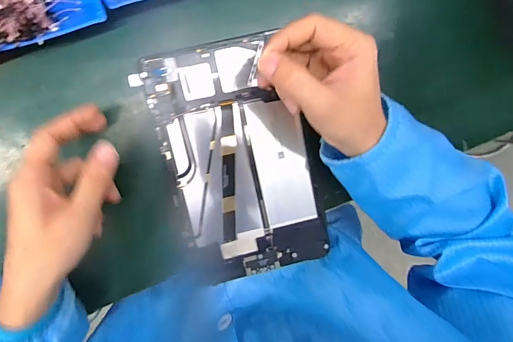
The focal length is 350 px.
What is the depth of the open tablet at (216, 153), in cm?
35.2
